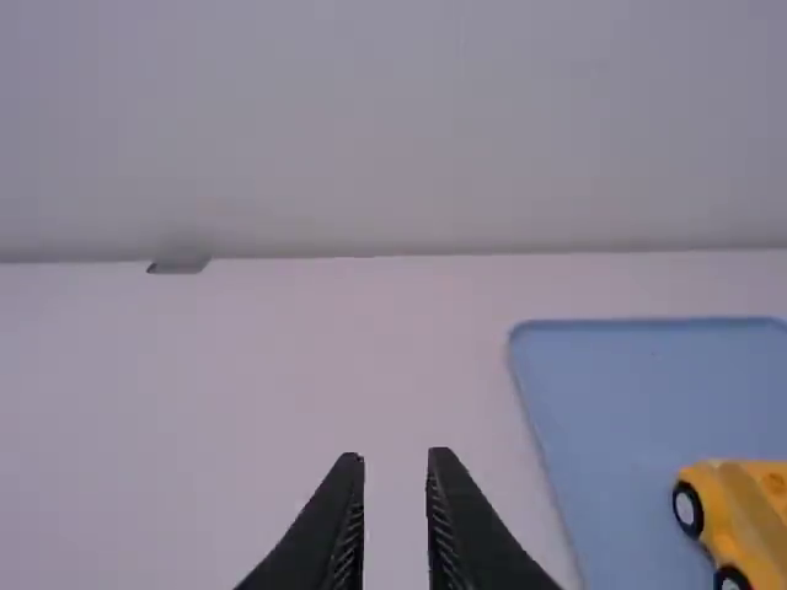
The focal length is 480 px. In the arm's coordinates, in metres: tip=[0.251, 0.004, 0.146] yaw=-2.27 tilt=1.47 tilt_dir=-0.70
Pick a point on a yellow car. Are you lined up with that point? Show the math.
Yellow car: at (745, 523)
Where the gripper would land, going straight down: below the image
Error right in the image: about 0.171 m
Error up in the image: about 0.082 m
Image right, in the arm's axes = (cos(yaw), sin(yaw)) = (cos(-2.27), sin(-2.27)) = (-0.644, -0.765)
Image up, in the arm's axes = (-sin(yaw), cos(yaw)) = (0.765, -0.644)
Move = error right * image right + error up * image up = 0.171 * (-0.644, -0.765) + 0.082 * (0.765, -0.644) = (-0.047, -0.184) m
Goal = tip + move = (0.251, 0.004) + (-0.047, -0.184) = (0.204, -0.180) m
Length of the move = sqrt((-0.047)^2 + (-0.184)^2) = 0.190 m
Lined up (within 0.02 m)? 0.190 >= 0.02, so no
